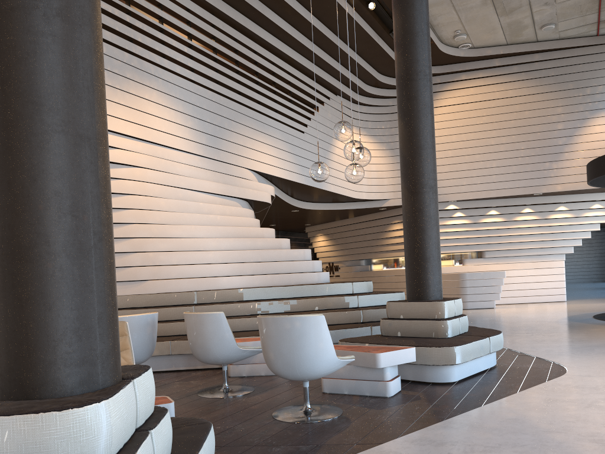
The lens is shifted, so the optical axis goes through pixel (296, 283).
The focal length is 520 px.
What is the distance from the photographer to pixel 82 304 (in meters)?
1.55

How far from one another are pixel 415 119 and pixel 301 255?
2.97 m

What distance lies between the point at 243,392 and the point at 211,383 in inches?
25.1

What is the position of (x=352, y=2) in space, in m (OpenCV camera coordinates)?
(1.02, -5.10, 9.47)

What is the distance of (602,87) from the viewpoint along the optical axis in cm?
1191

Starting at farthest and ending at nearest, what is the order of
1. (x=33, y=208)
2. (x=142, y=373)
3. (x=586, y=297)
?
(x=586, y=297) → (x=142, y=373) → (x=33, y=208)

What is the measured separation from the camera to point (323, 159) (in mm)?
11335

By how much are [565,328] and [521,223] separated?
19.7 feet

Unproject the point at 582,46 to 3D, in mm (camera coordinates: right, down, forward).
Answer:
(6538, -5419, 11917)

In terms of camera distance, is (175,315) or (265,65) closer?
(175,315)

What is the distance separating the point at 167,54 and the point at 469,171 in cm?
823

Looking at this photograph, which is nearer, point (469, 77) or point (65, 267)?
point (65, 267)

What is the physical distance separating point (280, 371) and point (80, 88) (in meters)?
2.51

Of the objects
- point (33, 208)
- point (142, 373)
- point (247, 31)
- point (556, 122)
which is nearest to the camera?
point (33, 208)

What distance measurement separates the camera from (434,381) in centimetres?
465

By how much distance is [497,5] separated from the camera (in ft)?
33.5

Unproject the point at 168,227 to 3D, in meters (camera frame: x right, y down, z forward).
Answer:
(-1.68, -0.73, 6.83)

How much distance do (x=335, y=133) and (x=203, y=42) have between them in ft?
15.5

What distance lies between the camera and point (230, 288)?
6933 mm

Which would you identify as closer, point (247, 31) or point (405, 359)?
point (405, 359)

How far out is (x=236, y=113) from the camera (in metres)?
8.50

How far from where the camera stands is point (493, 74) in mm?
12440

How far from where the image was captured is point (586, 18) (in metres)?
11.0
